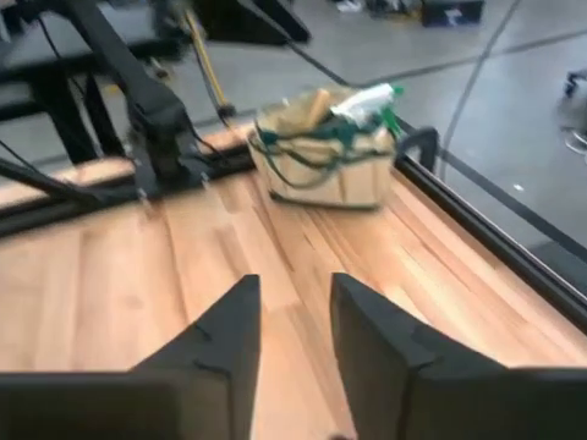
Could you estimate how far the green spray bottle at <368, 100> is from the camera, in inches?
20.8 inches
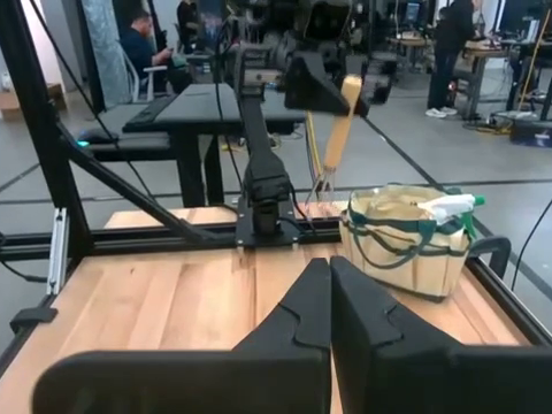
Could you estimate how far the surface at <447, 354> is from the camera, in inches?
1.5 inches
